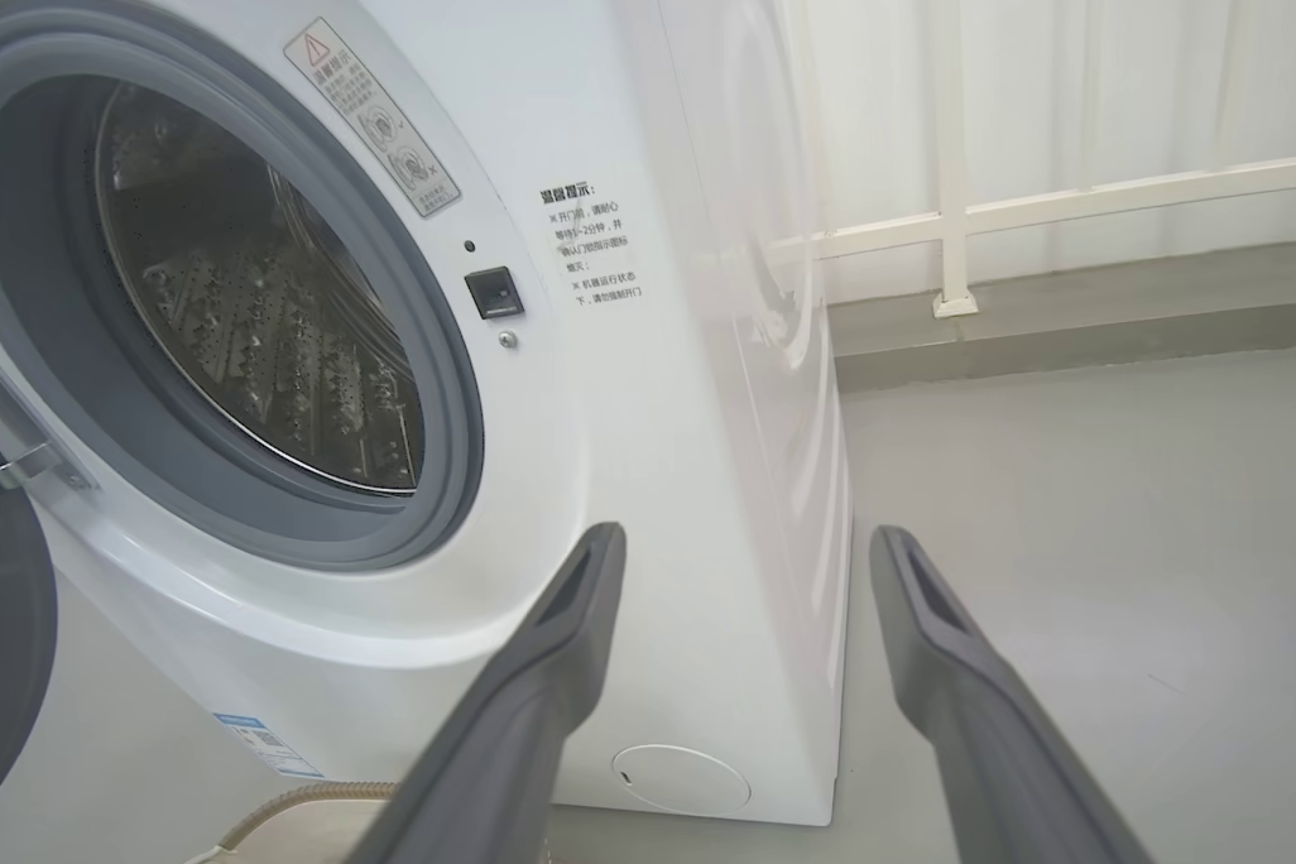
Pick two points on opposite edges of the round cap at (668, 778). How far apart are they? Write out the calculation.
True size ≈ 9.7 cm
Opposite edges: (619, 773), (750, 787)
Size in the image = √((750 − 619)² + (787 − 773)²) = 132 px
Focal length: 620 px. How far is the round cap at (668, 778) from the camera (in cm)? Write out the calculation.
Depth = focal length × true size / size in the image = 620 × 9.7 / 132 = 45.6 cm
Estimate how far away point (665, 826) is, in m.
0.493
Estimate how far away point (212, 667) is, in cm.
49.4
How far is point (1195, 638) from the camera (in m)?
0.526
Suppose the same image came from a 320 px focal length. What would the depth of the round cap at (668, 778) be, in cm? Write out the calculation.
Depth = focal length × true size / size in the image = 320 × 9.7 / 132 = 23.5 cm
